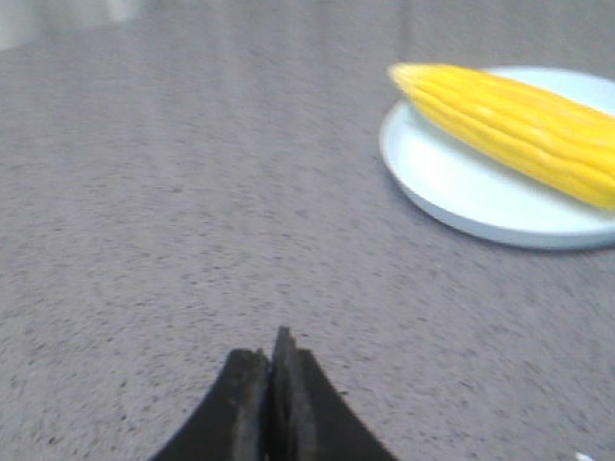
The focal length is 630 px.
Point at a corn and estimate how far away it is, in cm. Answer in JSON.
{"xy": [584, 152], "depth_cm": 34.9}
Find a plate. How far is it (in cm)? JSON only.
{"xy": [484, 199], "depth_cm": 38.4}
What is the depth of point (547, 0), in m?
0.602
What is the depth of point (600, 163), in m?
0.344
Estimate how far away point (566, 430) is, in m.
0.270
